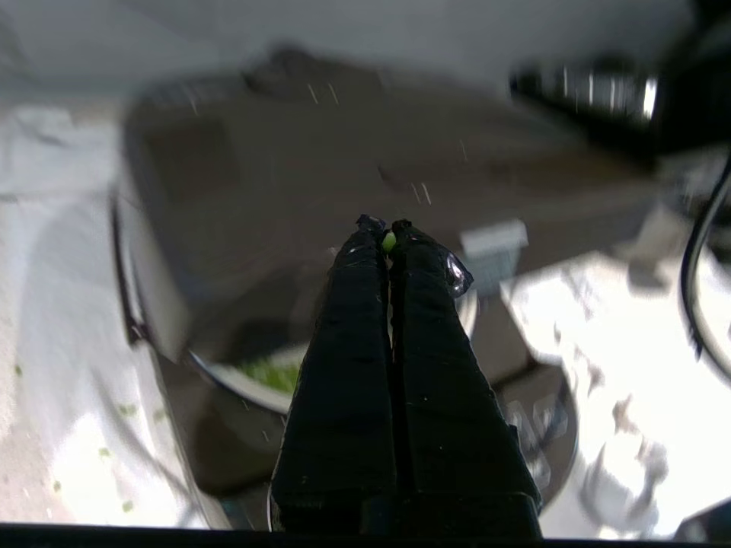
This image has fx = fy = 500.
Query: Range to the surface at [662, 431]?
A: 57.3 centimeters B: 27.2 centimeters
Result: A
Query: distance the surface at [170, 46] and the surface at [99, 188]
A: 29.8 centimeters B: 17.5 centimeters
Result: B
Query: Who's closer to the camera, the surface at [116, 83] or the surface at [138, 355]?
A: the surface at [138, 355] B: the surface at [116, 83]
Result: A
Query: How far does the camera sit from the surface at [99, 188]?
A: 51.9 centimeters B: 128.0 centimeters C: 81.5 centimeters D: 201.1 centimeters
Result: A
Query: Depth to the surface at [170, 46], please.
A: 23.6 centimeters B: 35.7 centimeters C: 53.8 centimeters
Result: C
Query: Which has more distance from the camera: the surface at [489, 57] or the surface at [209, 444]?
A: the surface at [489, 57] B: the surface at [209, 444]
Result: A
